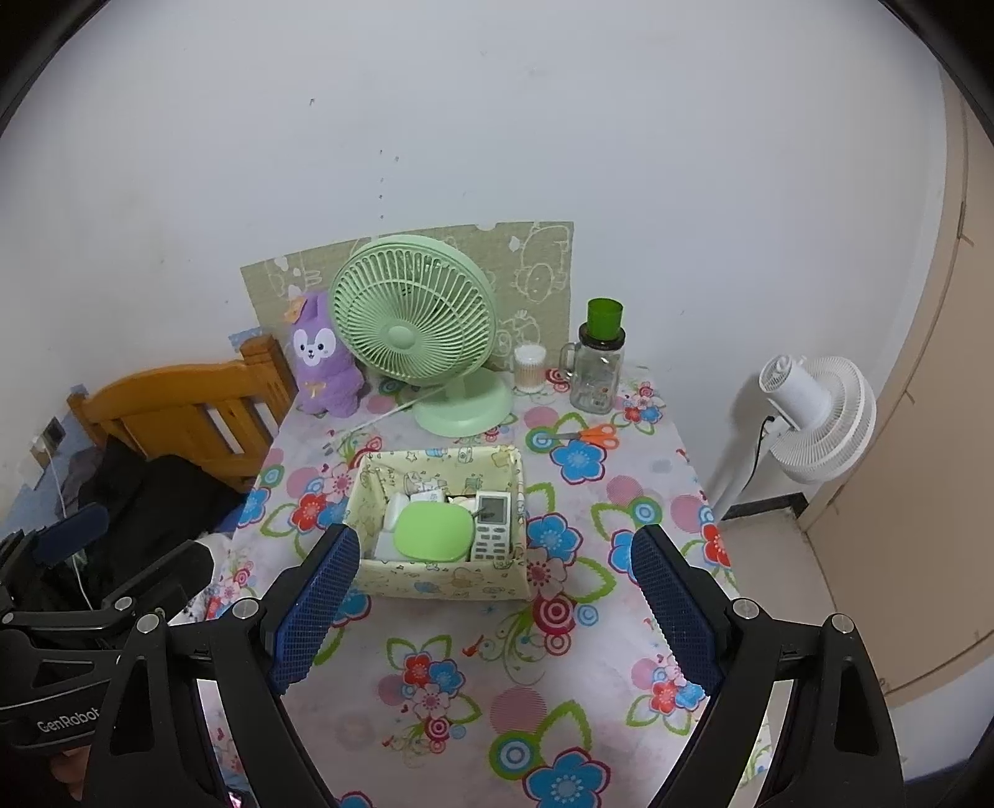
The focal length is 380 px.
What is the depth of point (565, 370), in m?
0.674
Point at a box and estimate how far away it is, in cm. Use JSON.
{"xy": [464, 470], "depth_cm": 46.6}
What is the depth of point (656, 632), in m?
0.360
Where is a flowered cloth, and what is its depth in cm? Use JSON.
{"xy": [557, 700], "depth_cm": 31.9}
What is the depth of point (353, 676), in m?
0.342
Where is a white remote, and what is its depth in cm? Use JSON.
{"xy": [491, 542], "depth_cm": 42.7}
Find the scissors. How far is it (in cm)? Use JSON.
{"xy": [602, 436], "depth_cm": 58.8}
